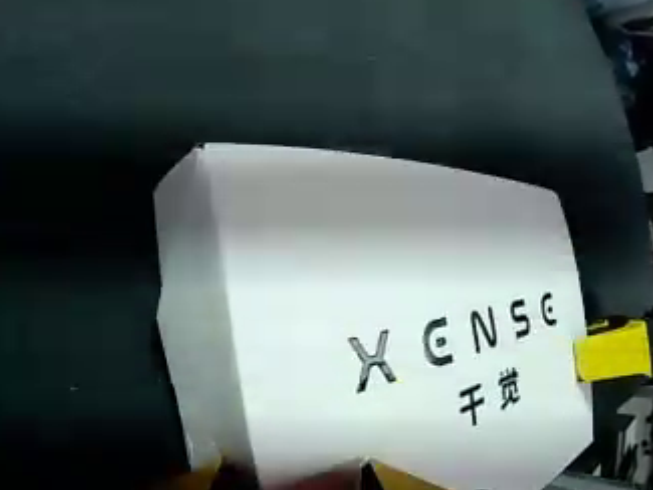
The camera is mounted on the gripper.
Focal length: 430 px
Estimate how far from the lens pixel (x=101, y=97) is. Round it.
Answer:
13 centimetres
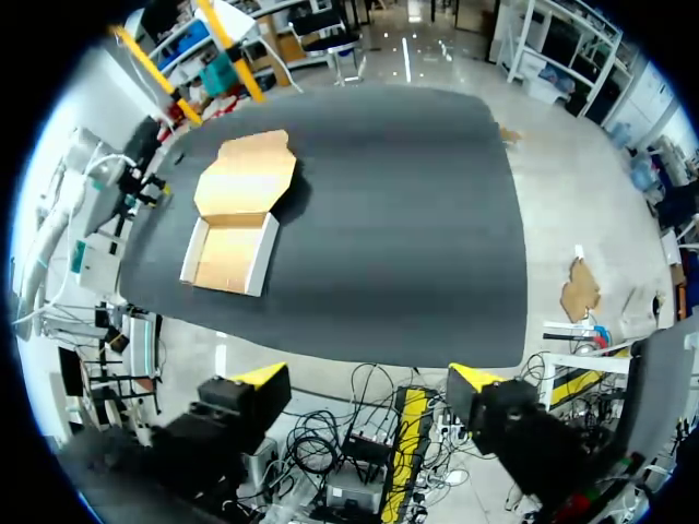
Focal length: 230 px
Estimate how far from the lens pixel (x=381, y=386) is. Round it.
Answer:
100 centimetres
